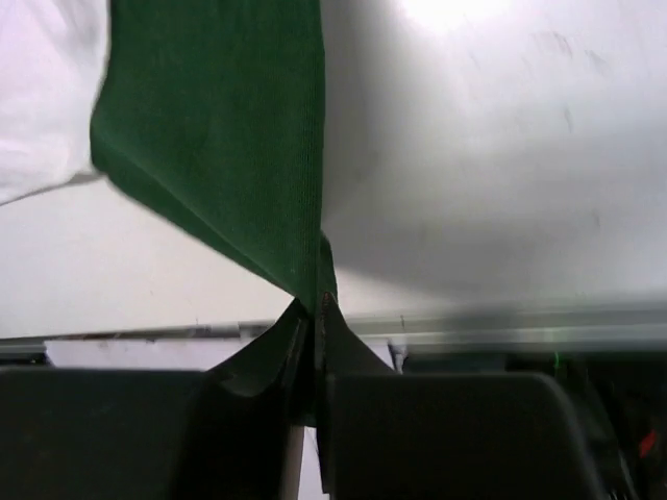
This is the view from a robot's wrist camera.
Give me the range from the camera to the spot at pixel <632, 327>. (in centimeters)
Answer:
Roughly 23.3 centimetres from the viewpoint.
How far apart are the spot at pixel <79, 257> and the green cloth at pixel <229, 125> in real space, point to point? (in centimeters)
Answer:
21.8 centimetres or so.
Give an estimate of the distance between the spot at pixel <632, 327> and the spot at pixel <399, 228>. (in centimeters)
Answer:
It's about 14.5 centimetres.
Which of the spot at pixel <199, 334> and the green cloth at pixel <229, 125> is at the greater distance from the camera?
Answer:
the spot at pixel <199, 334>
